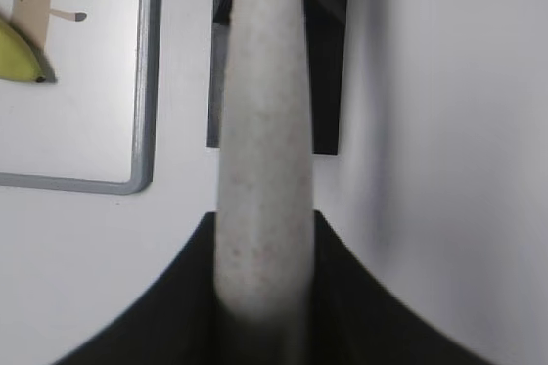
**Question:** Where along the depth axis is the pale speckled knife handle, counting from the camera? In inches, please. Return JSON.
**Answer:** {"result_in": 3.1}

